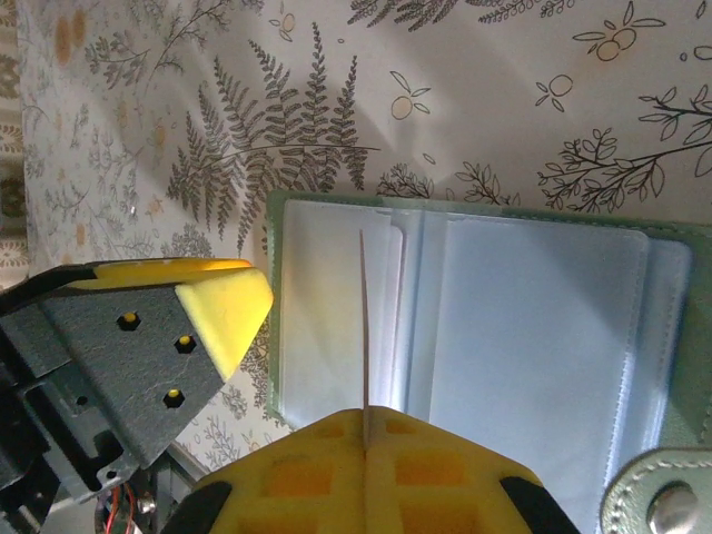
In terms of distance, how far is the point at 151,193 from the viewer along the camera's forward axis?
27.7 centimetres

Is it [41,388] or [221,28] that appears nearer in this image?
[41,388]

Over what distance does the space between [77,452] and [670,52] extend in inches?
7.59

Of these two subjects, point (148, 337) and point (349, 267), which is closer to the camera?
point (148, 337)

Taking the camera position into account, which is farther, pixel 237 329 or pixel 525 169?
pixel 237 329

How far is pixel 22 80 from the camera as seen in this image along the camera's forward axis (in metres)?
0.449

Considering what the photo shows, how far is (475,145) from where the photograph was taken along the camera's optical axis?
0.133m

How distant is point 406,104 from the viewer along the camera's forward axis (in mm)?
148

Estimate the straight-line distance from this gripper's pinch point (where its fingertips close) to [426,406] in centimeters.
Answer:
5.3

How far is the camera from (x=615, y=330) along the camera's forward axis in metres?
0.105

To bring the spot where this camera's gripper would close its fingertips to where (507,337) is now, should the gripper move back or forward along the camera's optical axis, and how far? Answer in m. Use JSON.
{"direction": "forward", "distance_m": 0.029}

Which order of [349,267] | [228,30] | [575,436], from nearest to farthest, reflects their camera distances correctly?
[575,436], [349,267], [228,30]

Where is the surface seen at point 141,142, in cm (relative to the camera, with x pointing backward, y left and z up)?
(-28.0, 14.1, 8.0)

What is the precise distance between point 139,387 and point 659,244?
0.483 ft

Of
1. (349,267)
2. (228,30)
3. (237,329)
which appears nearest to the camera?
(237,329)

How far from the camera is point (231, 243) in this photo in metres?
0.223

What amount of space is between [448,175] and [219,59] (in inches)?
5.75

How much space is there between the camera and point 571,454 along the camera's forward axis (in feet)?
0.372

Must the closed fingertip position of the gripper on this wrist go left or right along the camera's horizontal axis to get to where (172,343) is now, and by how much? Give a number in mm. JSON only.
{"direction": "left", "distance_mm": 58}

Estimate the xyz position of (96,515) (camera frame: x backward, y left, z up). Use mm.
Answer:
(-386, 236, -224)

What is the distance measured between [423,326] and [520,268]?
0.037 m

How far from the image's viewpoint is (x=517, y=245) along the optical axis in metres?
0.119

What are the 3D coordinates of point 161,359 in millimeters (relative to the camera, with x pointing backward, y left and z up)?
(-131, 60, -28)

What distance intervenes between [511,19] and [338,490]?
128 mm

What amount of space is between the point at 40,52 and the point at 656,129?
1.654ft

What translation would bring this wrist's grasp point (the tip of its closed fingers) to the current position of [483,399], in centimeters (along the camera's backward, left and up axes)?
(-3.5, -3.6, -0.4)

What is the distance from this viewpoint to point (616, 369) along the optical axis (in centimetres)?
10.6
